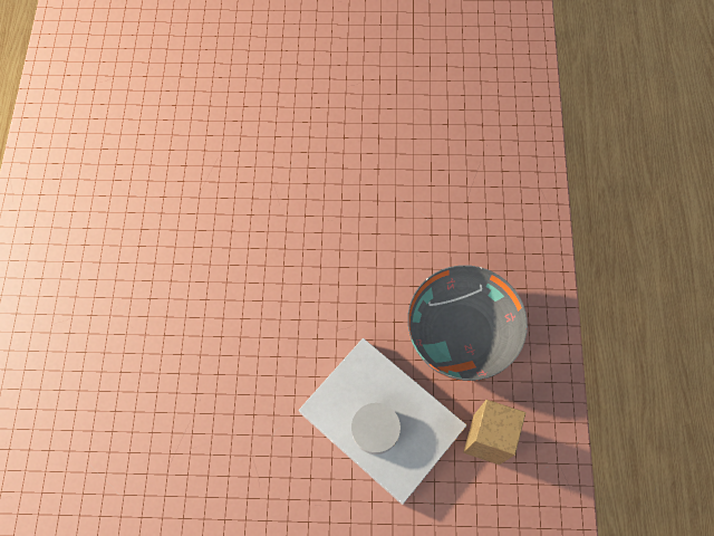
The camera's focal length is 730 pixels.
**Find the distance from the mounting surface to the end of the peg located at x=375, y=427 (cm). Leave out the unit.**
2

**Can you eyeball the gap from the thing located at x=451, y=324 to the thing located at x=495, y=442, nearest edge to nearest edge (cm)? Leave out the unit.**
3

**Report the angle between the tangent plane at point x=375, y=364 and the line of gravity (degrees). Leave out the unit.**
90

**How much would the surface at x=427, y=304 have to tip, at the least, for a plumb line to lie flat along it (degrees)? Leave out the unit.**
43

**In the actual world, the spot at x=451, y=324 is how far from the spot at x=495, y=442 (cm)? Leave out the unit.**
16

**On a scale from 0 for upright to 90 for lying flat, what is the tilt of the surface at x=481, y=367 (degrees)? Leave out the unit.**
45

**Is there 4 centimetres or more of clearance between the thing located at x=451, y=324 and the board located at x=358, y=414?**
Nope

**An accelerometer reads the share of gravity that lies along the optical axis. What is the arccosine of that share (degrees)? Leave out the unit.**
21

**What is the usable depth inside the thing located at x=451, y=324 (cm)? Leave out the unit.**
4

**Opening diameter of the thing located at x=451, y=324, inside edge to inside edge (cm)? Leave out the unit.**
12

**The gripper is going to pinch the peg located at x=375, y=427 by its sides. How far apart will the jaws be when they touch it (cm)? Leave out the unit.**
5

